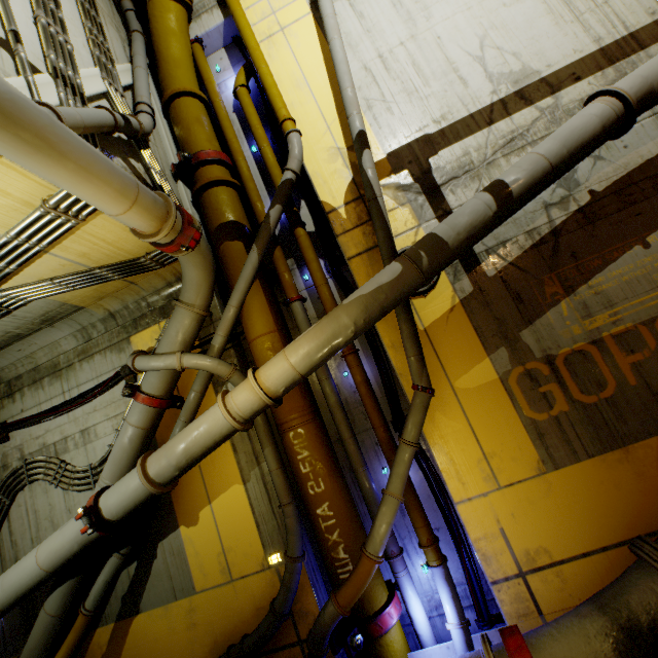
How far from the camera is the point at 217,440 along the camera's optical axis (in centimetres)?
436

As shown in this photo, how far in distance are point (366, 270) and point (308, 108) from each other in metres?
3.37

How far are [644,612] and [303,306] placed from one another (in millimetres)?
5310

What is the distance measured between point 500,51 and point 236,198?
515cm

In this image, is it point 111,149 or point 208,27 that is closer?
point 111,149

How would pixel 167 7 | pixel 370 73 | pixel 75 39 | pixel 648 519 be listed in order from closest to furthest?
pixel 648 519
pixel 75 39
pixel 370 73
pixel 167 7

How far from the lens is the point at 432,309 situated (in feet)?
16.8

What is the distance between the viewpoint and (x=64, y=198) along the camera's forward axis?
11.8ft

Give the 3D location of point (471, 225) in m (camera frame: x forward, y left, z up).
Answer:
(4.00, -1.73, 1.26)

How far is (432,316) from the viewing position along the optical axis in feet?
16.8

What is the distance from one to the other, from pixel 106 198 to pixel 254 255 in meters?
2.38

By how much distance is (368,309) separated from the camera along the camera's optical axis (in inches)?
162

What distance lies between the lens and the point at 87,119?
141 inches

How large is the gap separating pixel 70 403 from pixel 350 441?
5.32 meters

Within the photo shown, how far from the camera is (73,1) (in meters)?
5.30

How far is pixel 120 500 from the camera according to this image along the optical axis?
442 cm

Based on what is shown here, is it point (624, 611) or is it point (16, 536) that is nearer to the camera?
point (624, 611)

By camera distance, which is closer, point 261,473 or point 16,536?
point 261,473

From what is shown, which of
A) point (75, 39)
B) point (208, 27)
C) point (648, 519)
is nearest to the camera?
point (648, 519)

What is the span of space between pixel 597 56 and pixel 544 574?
303 inches

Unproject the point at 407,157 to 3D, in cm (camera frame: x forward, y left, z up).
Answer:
(559, -134, 291)

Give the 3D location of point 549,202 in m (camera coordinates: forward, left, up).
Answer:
(5.00, -3.35, 1.93)

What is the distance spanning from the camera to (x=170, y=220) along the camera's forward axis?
4.00 meters
